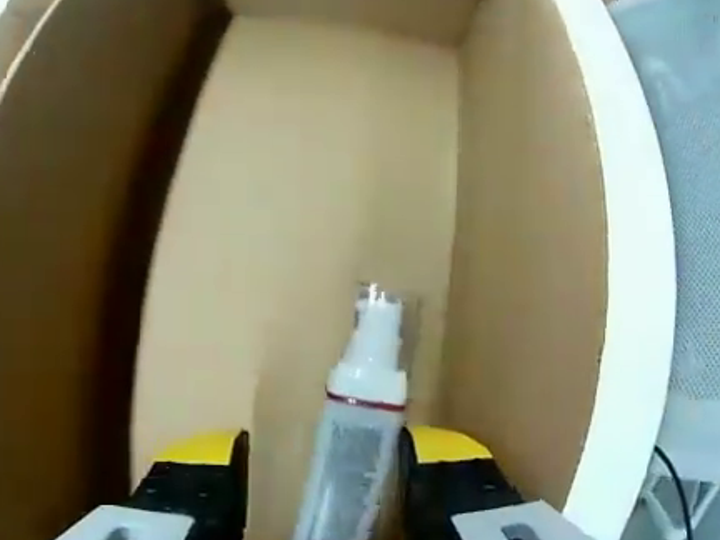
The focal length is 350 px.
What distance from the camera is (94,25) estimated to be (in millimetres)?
73

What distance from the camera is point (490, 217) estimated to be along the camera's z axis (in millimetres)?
121

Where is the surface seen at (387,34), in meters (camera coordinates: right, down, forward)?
(0.020, -0.132, 0.166)

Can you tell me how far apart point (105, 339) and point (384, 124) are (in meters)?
0.157

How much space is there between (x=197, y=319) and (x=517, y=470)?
126 millimetres

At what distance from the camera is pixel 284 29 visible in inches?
6.14

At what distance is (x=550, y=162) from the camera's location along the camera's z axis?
0.282 feet

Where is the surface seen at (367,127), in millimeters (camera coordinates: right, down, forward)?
(5, -65, 153)

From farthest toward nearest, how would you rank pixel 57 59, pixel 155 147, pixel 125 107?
pixel 155 147 → pixel 125 107 → pixel 57 59

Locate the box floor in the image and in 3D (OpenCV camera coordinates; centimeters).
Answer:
(317,192), at (-1.7, -3.3, 14.5)

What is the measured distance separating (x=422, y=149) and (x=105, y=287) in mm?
152

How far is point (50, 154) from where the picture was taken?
7.4 centimetres

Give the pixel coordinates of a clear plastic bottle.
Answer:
(350, 442)

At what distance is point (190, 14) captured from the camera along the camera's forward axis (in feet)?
0.428

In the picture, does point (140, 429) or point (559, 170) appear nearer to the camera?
point (559, 170)

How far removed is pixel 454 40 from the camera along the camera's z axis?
16.4 cm

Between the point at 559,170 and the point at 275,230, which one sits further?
the point at 275,230

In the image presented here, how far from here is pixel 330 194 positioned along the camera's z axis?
0.146 m

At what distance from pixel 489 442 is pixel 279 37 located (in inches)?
7.94
